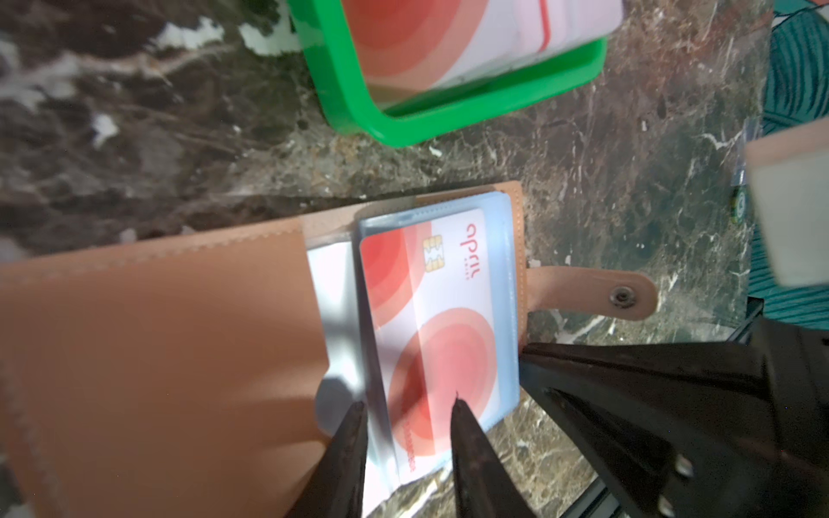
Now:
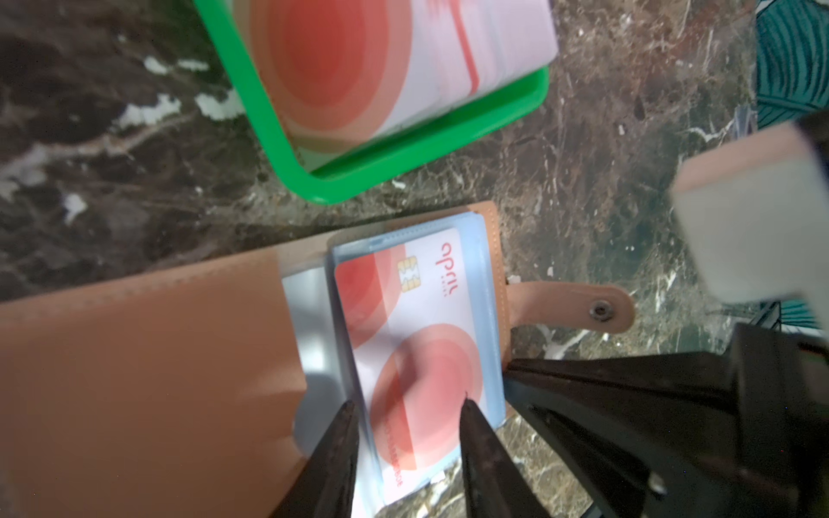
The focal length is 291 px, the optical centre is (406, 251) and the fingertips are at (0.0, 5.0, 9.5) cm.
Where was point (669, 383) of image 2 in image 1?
[697, 369]
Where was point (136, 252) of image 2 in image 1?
[168, 188]
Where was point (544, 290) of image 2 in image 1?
[564, 275]
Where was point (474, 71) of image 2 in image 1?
[547, 25]
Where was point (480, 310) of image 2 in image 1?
[499, 295]
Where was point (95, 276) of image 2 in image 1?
[123, 208]
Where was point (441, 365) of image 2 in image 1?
[458, 350]
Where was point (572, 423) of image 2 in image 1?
[586, 408]
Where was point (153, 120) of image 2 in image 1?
[194, 44]
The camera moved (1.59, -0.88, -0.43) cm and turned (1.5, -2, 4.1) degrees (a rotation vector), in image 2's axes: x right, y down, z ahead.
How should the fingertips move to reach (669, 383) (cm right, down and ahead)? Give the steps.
In image 1: (697, 369)
Lens distortion: small
With the camera's turn undone = (697, 369) rotated by (-1.5, 2, -4.1) degrees = (730, 360)
Disparity in x = 730 - 669 = 61 px
Pixels from centre = 730 - 406 = 324 px
Depth = (focal length * move right - pixels from centre * move ahead) / disparity = (291 * 1.59 - 324 * (-0.43)) / 61 = (462.69 - (-139.32)) / 61 = 602.01 / 61 = 9.9 cm
Right of the camera: about 9.0 cm
Down from the camera: about 4.2 cm
Offset = (right, down, depth) - fingertips = (9.0, 4.2, 9.9) - (0.0, 5.0, 9.5) = (9.0, -0.8, 0.4) cm
Would closing now pinch that exact spot? no
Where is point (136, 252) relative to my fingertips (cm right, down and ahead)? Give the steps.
In image 1: (168, 188)
Lens distortion: small
With the camera's turn undone = (168, 188) rotated by (-1.5, 2, -4.1) degrees = (182, 214)
Disparity in x = 182 - 136 = 46 px
Pixels from centre = 182 - 406 = -224 px
Depth = (focal length * move right - pixels from centre * move ahead) / disparity = (291 * 1.59 - (-224) * (-0.43)) / 46 = (462.69 - 96.32) / 46 = 366.37 / 46 = 8.0 cm
Right of the camera = (x - centre x) * depth / focal length = (136 - 406) * 8.0 / 291 = -7.4 cm
Down from the camera = (y - centre y) * depth / focal length = (252 - 251) * 8.0 / 291 = 0.0 cm
Offset = (right, down, depth) - fingertips = (-7.4, 0.0, 8.0) - (0.0, 5.0, 9.5) = (-7.4, -5.0, -1.5) cm
Would closing now pinch that exact spot? no
